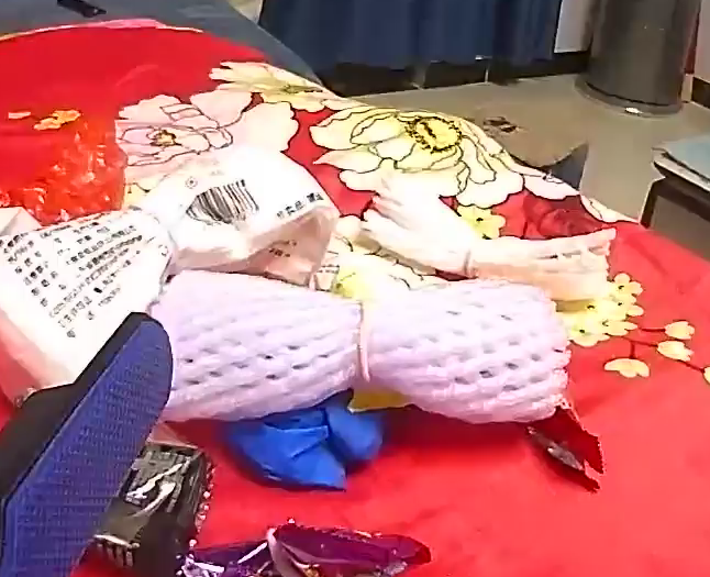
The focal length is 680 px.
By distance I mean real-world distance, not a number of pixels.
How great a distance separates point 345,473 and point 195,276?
9.0cm

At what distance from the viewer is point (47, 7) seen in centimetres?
113.5

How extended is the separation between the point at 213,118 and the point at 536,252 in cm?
27.9

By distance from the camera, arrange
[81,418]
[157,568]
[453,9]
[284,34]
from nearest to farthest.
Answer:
[81,418], [157,568], [284,34], [453,9]

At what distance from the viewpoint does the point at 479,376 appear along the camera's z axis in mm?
215

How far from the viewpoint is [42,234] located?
0.229m

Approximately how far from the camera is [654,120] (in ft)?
7.287

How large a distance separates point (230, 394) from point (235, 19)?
3.567 ft

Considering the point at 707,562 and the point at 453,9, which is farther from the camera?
the point at 453,9

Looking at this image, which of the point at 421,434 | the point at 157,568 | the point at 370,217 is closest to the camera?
the point at 157,568

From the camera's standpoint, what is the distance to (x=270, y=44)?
1114 millimetres

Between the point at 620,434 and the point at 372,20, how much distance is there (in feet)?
6.351

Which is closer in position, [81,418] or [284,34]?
[81,418]

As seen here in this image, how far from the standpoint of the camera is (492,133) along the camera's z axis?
4.654 ft

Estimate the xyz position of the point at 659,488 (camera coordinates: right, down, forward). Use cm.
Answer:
(11.5, 8.4, 23.9)

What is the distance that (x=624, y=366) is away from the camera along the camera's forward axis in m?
0.295

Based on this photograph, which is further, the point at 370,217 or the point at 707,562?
the point at 370,217

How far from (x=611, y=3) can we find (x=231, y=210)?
239.2 cm

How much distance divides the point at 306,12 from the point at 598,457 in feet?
6.152

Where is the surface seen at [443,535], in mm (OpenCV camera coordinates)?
(28, 87, 225)

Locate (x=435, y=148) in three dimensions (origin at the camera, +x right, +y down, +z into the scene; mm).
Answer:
(56, -98, 465)

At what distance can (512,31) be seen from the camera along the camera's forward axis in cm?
221.4

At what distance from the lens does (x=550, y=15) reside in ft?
7.363
